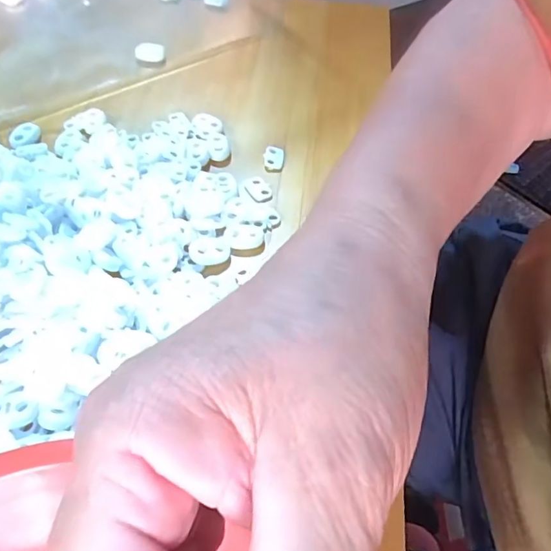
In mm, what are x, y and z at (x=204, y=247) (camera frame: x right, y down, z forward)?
(-38, -15, 256)

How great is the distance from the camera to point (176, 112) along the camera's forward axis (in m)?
0.329

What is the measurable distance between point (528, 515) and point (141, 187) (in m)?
0.264

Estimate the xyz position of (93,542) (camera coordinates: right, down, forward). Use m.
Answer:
(-0.030, 0.044, 0.079)

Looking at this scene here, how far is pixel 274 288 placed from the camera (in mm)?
104

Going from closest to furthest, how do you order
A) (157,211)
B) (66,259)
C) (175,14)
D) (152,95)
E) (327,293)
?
(327,293)
(66,259)
(157,211)
(152,95)
(175,14)

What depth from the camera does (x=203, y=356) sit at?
0.298 feet

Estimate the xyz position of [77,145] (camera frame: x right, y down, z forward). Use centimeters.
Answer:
(-12.3, -8.1, 29.7)

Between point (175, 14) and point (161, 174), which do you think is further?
point (175, 14)

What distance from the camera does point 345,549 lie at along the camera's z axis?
79mm

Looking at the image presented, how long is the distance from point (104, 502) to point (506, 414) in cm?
23.9

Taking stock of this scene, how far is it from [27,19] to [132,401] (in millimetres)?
431

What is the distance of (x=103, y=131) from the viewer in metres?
0.307

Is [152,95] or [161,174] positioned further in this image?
[152,95]

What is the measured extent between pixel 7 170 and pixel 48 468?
0.167 metres

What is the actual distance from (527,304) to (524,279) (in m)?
0.021

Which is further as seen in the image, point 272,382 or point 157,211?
point 157,211

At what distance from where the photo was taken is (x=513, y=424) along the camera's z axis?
0.837ft

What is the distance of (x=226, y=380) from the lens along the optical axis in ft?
0.290

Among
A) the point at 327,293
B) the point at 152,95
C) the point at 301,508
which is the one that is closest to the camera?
the point at 301,508

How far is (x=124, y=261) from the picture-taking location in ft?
0.803

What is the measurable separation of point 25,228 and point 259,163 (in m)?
0.143

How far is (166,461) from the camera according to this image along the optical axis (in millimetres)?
83
